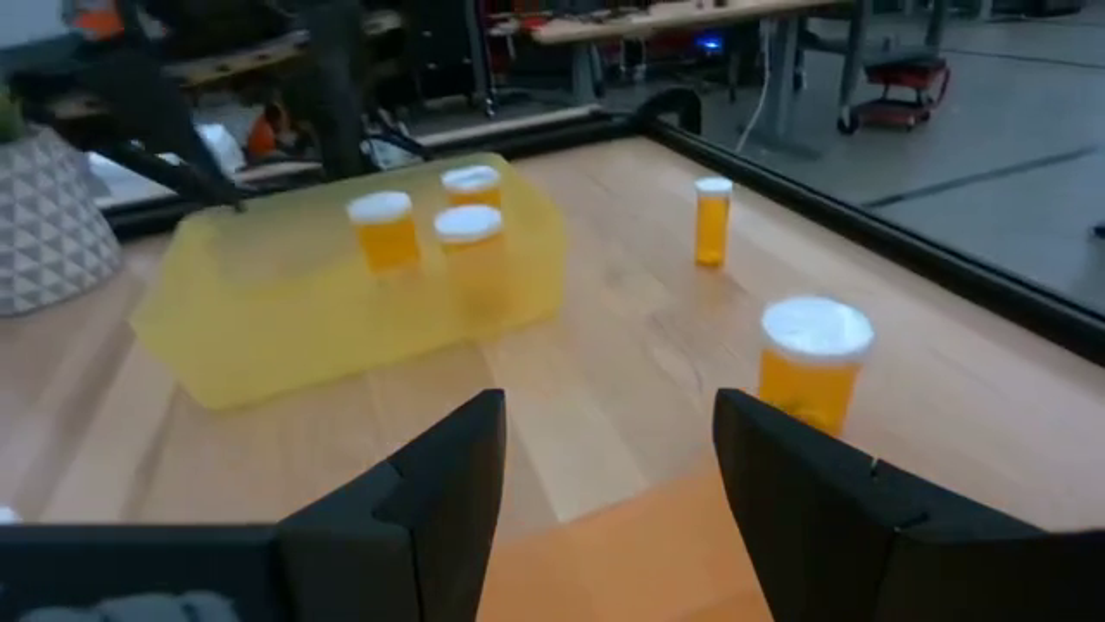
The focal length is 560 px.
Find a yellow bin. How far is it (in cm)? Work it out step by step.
Location: (346, 285)
Edge pixels: (136, 332), (558, 213)
Size in the image = sqrt((558 - 136)**2 + (332 - 213)**2) = 438 px
Physical size ~ 24.5 cm
Depth = focal length * physical size / size in the image = 560 * 24.5 / 438 = 31.3 cm
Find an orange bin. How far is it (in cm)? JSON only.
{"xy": [691, 553], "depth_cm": 22.8}
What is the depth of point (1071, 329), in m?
0.305
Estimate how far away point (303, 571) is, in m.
0.038
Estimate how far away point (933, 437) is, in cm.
26.5
